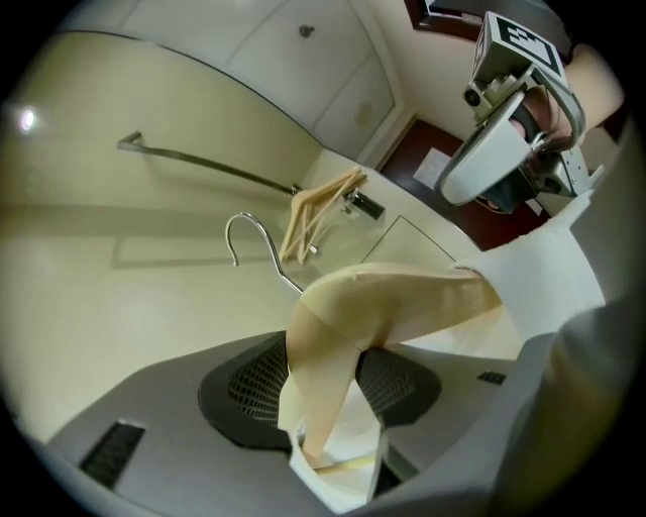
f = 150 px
In this photo, of the spot at <259, 174> and the spot at <206, 239>, the more distant one is the spot at <259, 174>.
The z-distance from the camera to the spot at <385, 344> is 0.08 m.
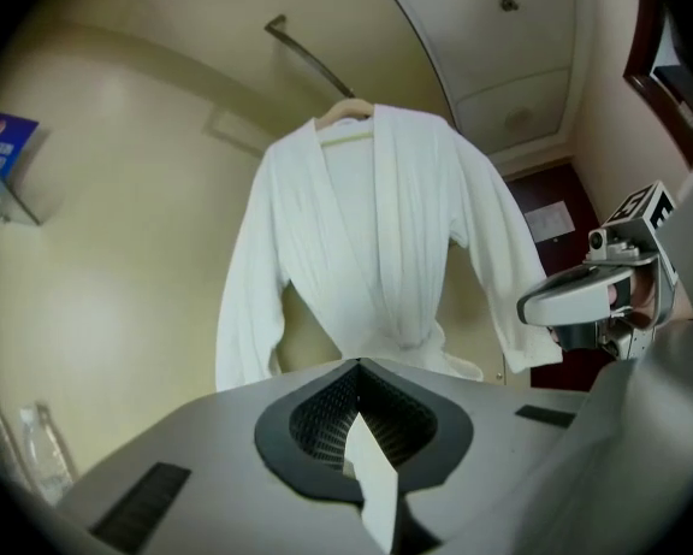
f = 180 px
In this photo, of the spot at <343, 113> and the spot at <460, 272>, the more distant one is the spot at <460, 272>.
The z-distance from the camera to the spot at <507, 170> is 0.88 m.
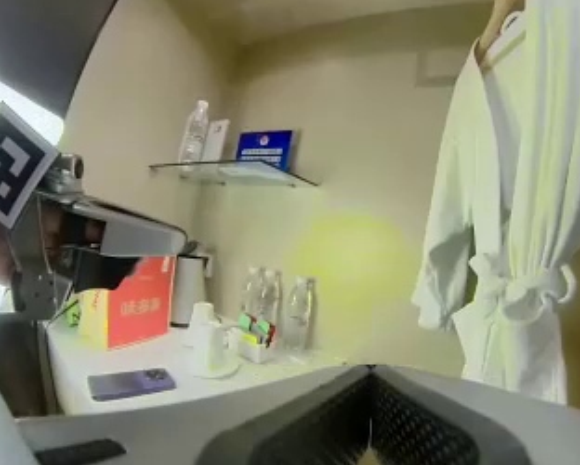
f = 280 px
In this photo, of the spot at <181, 19> and the spot at <318, 341>, the more distant one is the spot at <181, 19>.
The z-distance from the camera to the spot at <352, 224> is 0.77 m.
